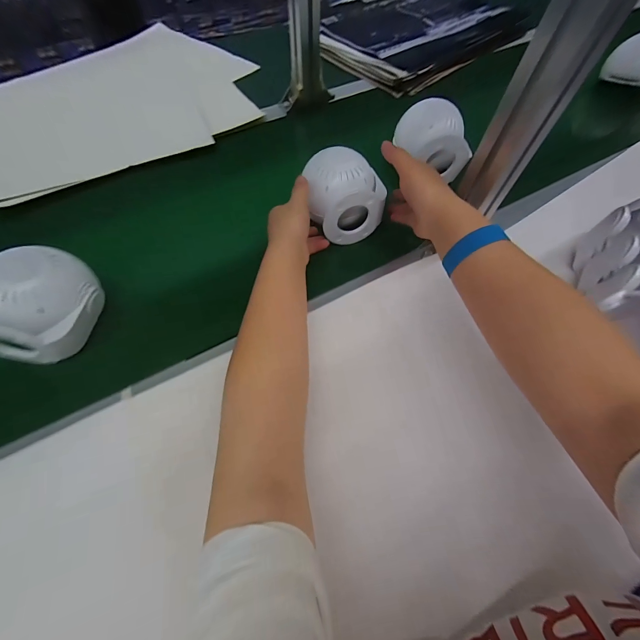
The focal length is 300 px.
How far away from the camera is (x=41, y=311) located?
12.40 inches

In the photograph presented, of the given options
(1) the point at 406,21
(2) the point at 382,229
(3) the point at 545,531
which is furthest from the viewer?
(1) the point at 406,21

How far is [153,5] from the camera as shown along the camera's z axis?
1.39 m

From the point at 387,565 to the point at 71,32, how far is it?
2.10 m

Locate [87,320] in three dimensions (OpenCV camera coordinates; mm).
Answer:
(-276, 1, 352)

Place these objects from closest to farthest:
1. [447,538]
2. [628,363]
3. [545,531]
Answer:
[628,363]
[545,531]
[447,538]

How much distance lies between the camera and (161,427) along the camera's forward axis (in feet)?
1.11

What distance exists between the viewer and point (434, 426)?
1.090ft

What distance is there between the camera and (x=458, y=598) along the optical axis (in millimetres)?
254

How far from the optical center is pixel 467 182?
1.128 feet

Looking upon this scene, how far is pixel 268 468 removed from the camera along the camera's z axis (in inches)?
8.54

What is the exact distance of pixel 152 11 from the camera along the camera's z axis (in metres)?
1.39

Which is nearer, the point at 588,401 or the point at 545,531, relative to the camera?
the point at 588,401

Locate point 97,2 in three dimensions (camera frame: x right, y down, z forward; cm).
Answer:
(-94.7, -135.4, 126.2)

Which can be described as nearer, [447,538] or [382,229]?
[447,538]

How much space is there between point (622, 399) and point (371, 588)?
0.26 meters

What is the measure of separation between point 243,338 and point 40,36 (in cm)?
208.9

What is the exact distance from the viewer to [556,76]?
237mm

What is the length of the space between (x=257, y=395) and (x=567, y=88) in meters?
0.36

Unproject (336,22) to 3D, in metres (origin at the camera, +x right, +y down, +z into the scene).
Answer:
(0.043, -0.765, 0.762)

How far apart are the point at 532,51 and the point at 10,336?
54.6cm

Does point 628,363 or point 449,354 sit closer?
point 628,363

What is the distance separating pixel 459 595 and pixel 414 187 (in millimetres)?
388
